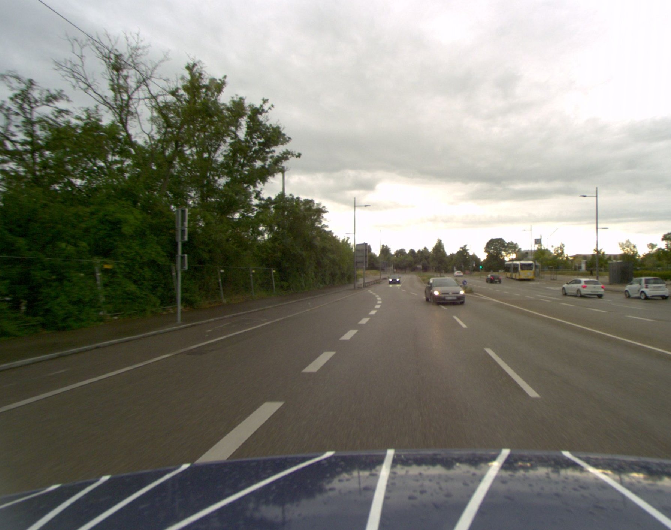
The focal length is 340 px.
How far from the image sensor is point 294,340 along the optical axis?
9.55 m

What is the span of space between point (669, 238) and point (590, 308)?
14529mm

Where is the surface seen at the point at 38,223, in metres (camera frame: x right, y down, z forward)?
(-7.86, -1.09, 10.84)

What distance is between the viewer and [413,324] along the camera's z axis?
11.3 meters

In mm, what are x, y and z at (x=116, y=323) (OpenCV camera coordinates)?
(-7122, 1995, 12733)

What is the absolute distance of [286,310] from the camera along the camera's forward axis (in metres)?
17.5

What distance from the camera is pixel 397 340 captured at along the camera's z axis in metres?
8.82

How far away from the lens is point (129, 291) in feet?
43.4

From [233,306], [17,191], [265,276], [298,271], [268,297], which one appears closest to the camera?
[17,191]

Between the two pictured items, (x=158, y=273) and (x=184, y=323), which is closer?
(x=184, y=323)

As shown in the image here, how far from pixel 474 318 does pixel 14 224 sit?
14.2 meters

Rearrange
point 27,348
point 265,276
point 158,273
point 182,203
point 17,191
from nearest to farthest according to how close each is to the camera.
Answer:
point 27,348
point 17,191
point 158,273
point 182,203
point 265,276

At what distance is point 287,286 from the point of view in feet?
91.8

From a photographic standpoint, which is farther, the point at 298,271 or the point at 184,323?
the point at 298,271

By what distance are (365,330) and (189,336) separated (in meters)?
5.11

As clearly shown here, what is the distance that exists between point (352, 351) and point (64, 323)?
8.75 m

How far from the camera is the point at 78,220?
11.9 metres

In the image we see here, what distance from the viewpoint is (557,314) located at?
39.5 ft

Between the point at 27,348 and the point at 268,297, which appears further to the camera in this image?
the point at 268,297

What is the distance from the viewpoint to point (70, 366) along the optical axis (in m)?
7.55

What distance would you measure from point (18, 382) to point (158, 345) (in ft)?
9.37

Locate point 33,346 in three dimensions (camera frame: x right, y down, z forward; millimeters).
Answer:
(-6991, 1956, 9339)

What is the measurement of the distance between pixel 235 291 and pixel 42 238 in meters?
11.8
